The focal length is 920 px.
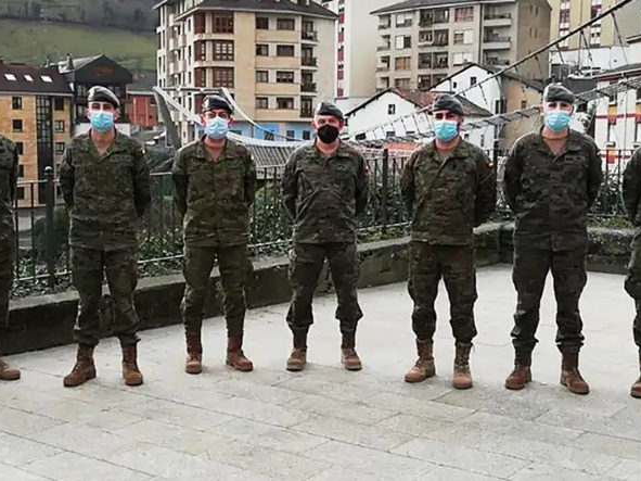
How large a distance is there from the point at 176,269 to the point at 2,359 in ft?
6.29

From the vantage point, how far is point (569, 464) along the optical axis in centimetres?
426

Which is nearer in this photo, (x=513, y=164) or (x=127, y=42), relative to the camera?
(x=513, y=164)

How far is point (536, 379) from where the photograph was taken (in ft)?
19.0

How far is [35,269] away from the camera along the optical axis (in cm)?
676

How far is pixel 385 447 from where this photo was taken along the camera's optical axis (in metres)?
4.44

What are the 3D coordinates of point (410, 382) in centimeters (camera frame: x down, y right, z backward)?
(87, 55, -565)

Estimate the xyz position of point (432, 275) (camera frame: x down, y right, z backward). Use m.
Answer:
(0.21, 0.68, -5.66)

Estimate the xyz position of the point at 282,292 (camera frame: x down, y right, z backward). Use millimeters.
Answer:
(463, -338, -8145)

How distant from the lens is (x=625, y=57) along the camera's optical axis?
33.8 metres

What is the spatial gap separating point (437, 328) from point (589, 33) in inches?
2106

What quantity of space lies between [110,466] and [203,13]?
165ft

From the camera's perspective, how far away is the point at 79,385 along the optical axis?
5481 mm

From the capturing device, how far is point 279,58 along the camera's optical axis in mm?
54493

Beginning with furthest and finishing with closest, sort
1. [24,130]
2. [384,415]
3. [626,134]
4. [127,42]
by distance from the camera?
[127,42]
[626,134]
[24,130]
[384,415]

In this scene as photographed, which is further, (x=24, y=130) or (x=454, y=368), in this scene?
(x=24, y=130)

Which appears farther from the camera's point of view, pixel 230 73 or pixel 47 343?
pixel 230 73

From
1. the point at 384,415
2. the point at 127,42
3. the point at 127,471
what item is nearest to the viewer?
the point at 127,471

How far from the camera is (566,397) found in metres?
5.37

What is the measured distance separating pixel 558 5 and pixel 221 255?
6862cm

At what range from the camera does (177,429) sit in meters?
4.68

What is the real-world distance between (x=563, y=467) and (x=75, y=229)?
309 cm

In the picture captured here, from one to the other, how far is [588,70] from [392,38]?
32372 millimetres
